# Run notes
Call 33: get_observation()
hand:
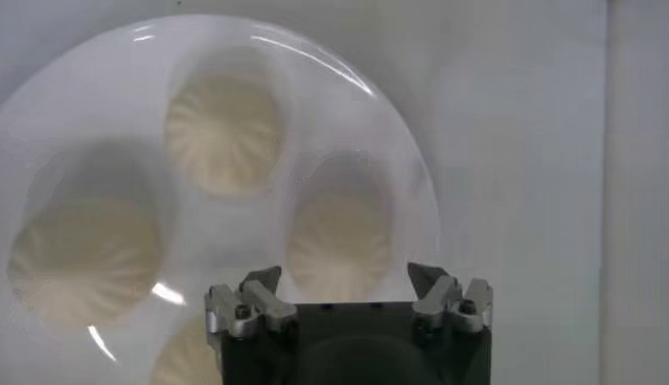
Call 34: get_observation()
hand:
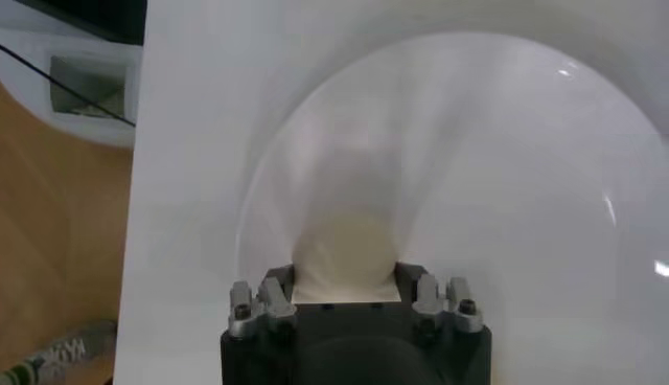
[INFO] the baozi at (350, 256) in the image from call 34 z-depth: 9.1 in
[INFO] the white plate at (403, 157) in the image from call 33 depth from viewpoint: 10.6 in
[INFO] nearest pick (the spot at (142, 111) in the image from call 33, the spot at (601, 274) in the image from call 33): the spot at (142, 111) in the image from call 33
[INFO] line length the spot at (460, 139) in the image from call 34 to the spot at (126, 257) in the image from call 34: 10.4 in
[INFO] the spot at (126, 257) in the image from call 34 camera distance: 10.2 in
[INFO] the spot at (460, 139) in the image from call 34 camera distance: 9.9 in
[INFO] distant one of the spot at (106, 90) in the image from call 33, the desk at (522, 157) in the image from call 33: the desk at (522, 157) in the image from call 33
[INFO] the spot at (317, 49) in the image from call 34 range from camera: 10.2 in
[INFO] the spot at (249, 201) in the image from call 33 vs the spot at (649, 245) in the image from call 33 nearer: the spot at (249, 201) in the image from call 33
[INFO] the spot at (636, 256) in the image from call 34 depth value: 9.8 in
